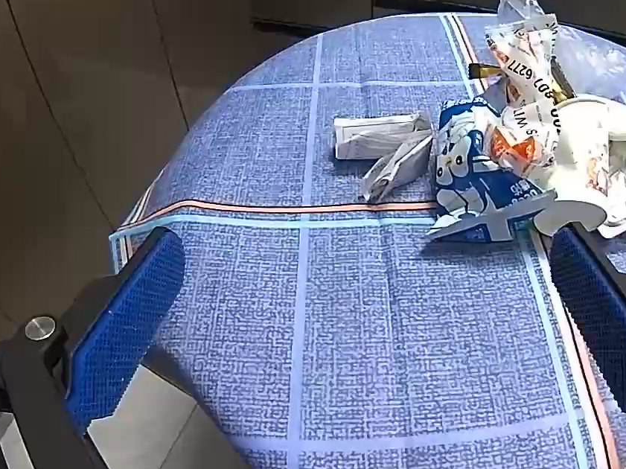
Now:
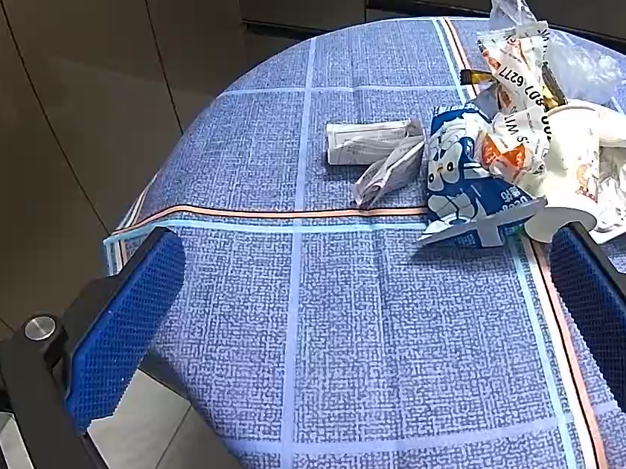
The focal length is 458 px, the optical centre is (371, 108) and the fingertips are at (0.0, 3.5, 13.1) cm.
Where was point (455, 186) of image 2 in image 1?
[464, 180]
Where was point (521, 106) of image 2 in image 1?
[530, 99]
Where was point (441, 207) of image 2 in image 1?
[450, 201]
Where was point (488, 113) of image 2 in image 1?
[497, 107]
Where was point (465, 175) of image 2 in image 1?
[474, 169]
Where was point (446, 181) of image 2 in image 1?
[455, 175]
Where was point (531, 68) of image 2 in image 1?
[539, 62]
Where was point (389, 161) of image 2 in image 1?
[397, 155]
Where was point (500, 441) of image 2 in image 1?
[510, 438]
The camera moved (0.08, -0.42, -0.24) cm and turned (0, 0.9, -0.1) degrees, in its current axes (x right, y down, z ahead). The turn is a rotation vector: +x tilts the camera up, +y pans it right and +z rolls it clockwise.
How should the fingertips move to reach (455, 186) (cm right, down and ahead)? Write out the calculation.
Same point in image 1: (464, 180)
Lens distortion: small
Corrected for the turn = (464, 180) rotated by (0, -0.9, 0.1) degrees = (456, 180)
Parallax in y = 180 - 186 = -6 px, too small to triangulate
Depth by eye: about 29.7 cm
Right of the camera: about 5.5 cm
Down from the camera: about 5.2 cm
From the fingertips = (right, down, depth) - fingertips = (5.5, 5.2, 29.7) - (0.0, 3.5, 13.1) = (5.5, 1.7, 16.6) cm
Between the fingers? no
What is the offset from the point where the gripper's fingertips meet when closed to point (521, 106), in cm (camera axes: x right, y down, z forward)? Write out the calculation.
Same point in image 1: (530, 99)
Lens distortion: small
Corrected for the turn = (530, 99) rotated by (0, -0.9, 0.1) degrees = (522, 99)
Parallax in y = 99 - 106 = -7 px, too small to triangulate
Depth by eye: about 31.5 cm
Right of the camera: about 10.7 cm
Down from the camera: about -0.2 cm
From the fingertips = (right, down, depth) - fingertips = (10.7, -0.2, 31.5) - (0.0, 3.5, 13.1) = (10.7, -3.7, 18.4) cm
Between the fingers? no
